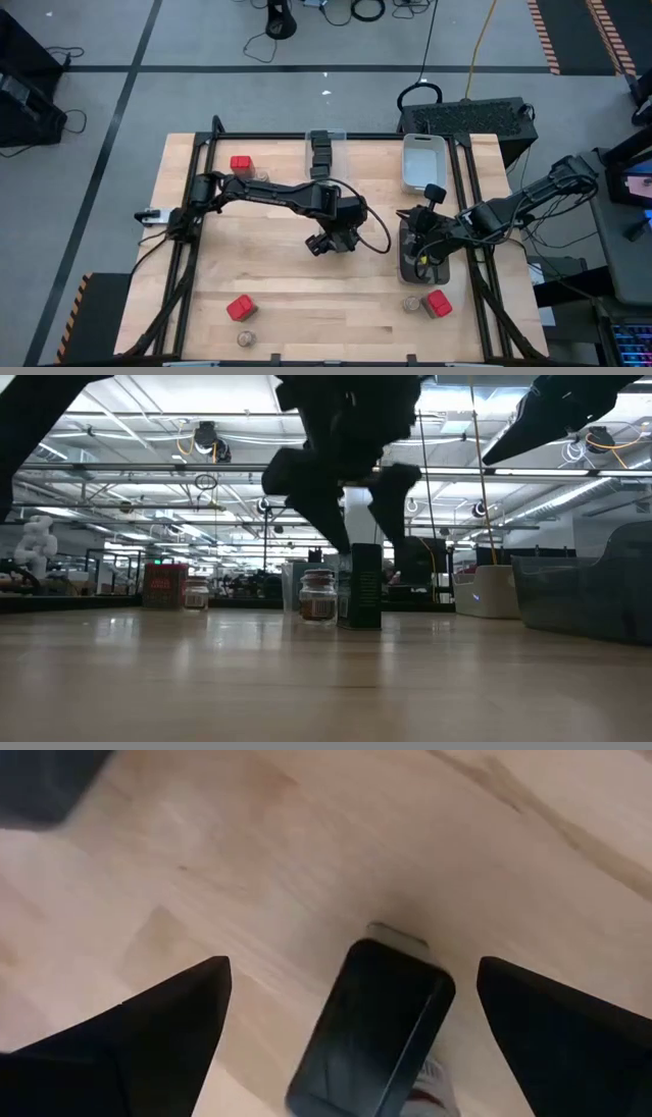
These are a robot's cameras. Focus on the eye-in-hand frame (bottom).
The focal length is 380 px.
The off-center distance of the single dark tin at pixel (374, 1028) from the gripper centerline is 0.4cm right.
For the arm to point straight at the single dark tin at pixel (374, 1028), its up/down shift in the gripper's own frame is 1.2cm down.
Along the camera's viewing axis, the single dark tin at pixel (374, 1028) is 10.6cm out.
